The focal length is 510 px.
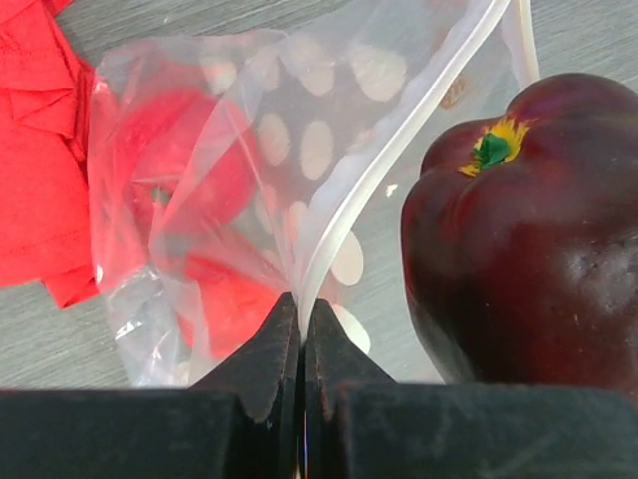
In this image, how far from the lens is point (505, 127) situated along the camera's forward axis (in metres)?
0.104

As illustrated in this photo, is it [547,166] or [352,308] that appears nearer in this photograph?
[547,166]

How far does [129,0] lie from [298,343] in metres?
0.280

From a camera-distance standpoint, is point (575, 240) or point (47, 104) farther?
point (47, 104)

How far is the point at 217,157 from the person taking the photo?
0.292 m

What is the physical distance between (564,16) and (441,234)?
1.181ft

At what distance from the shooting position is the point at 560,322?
85 mm

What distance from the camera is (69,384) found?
334 mm

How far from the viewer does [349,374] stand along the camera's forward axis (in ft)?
0.289

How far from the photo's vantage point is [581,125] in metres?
0.093

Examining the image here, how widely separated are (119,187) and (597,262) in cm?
27.3

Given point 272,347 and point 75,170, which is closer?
point 272,347

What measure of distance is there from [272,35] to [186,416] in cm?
32.6

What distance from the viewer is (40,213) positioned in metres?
0.297

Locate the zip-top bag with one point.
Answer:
[282, 127]

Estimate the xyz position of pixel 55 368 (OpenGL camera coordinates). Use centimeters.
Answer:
(-17.5, -8.5, -33.0)

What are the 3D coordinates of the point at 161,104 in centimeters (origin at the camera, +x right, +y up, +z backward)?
(-9.4, 8.1, -30.2)

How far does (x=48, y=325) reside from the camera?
32.4 cm
